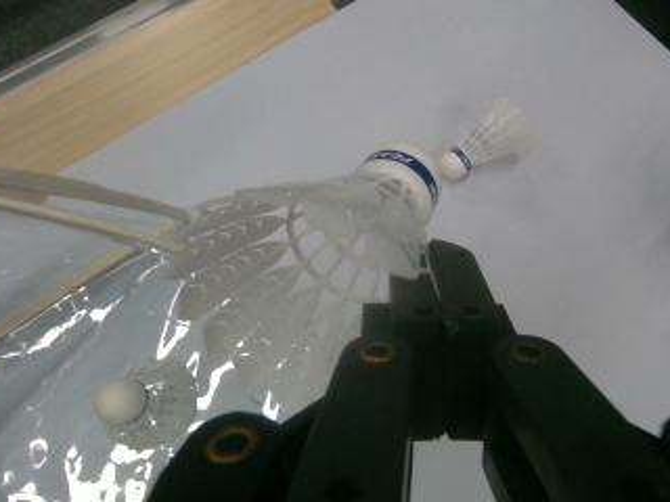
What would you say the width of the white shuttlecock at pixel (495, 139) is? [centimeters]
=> About 3.8 cm
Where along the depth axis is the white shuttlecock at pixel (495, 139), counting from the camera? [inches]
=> About 15.7 in
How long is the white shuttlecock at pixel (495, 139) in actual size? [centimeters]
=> About 7.8 cm
